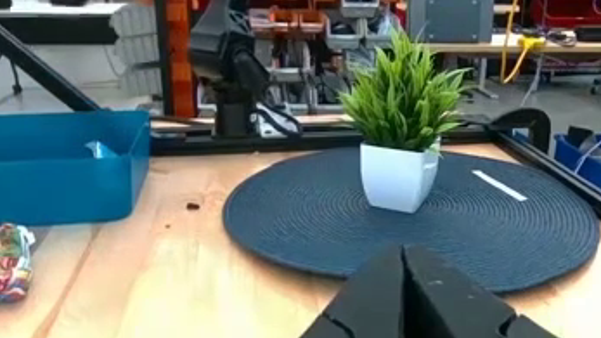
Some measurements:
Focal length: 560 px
Tell me the distance from the viewpoint to the point at [19, 262].
(A) 46.0 centimetres
(B) 90.6 centimetres
Answer: A
What's the straight distance from the point at [297, 264] over to the point at [565, 94]?
(A) 432.7 centimetres
(B) 208.6 centimetres
Answer: A
The point at [44, 286] — depth?
(A) 45.6 centimetres
(B) 27.0 centimetres
Answer: A
Camera distance of the point at [399, 19]?
(A) 242.4 centimetres
(B) 514.9 centimetres
Answer: A
Which one is closer up, the point at [565, 94] or the point at [297, 264]?
(A) the point at [297, 264]
(B) the point at [565, 94]
Answer: A
